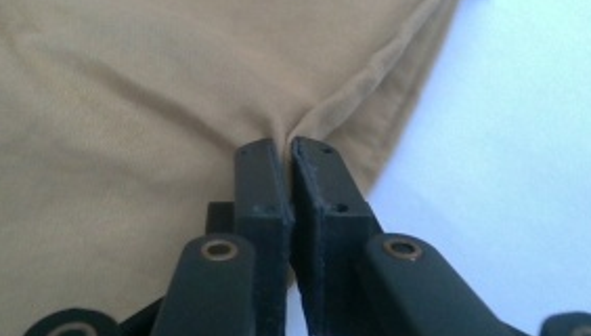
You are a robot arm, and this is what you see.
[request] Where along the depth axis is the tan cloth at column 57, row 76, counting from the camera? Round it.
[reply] approximately 0.11 meters
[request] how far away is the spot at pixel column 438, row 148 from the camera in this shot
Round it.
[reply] approximately 0.15 meters
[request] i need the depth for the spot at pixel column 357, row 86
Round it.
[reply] approximately 0.13 meters
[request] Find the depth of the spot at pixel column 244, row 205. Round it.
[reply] approximately 0.08 meters
